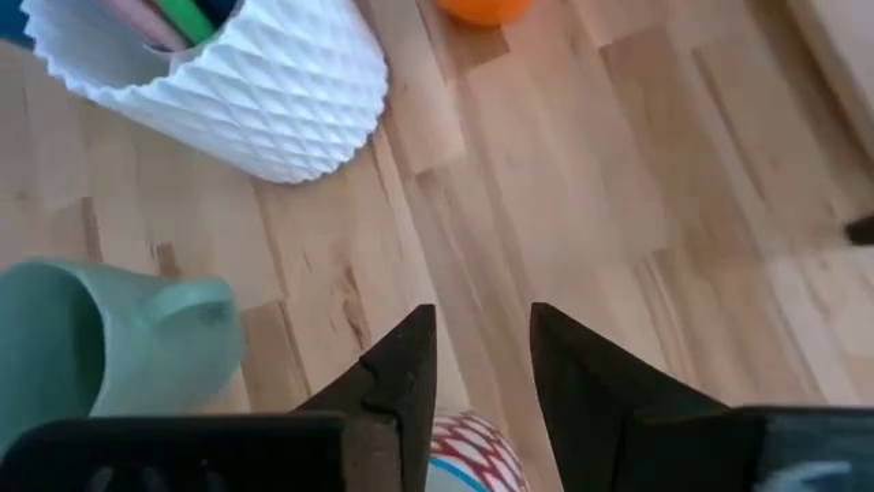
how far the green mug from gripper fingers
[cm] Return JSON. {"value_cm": 16.9}
